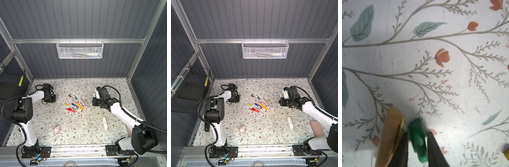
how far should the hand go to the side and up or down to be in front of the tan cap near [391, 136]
Left by 2.3 cm; up by 1.0 cm

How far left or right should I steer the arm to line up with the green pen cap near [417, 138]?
Right by 0.1 cm

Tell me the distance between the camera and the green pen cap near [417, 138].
About 8.7 cm

